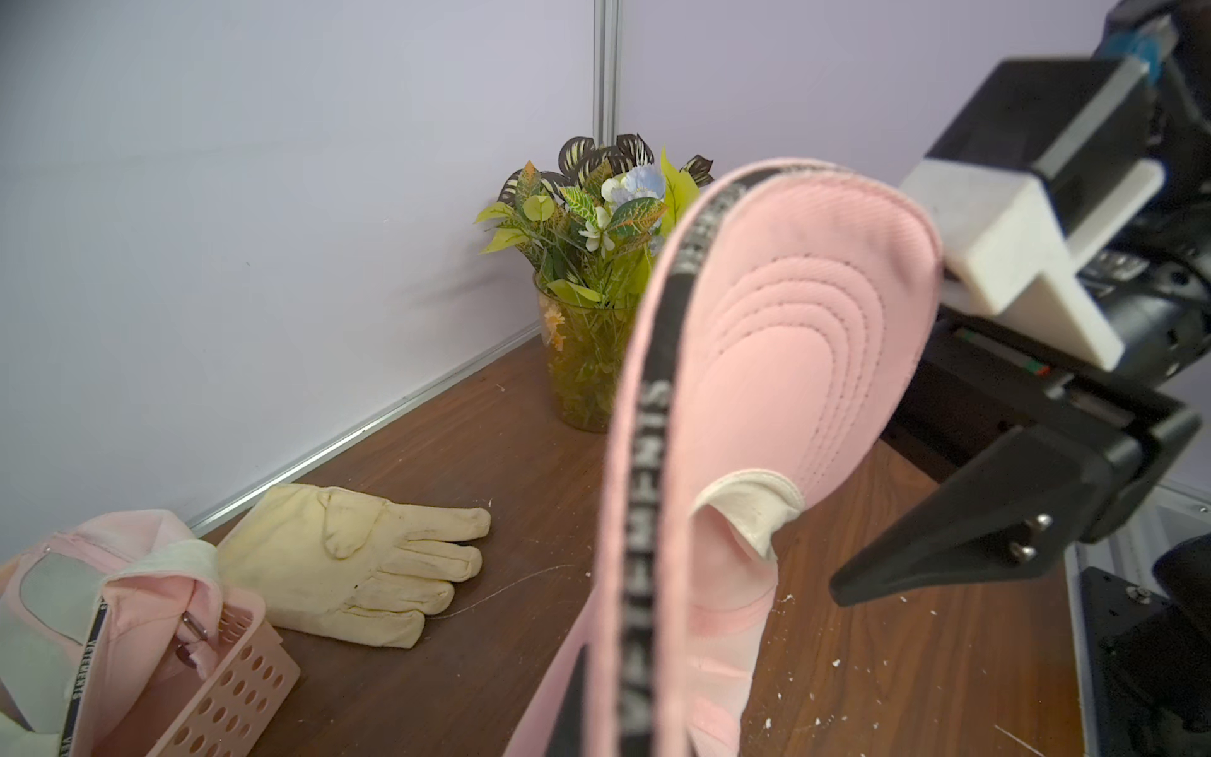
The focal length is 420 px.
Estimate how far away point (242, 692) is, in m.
0.276
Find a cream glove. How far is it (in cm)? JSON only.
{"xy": [351, 563], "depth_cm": 38.4}
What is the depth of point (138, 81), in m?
0.301
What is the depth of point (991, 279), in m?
0.097
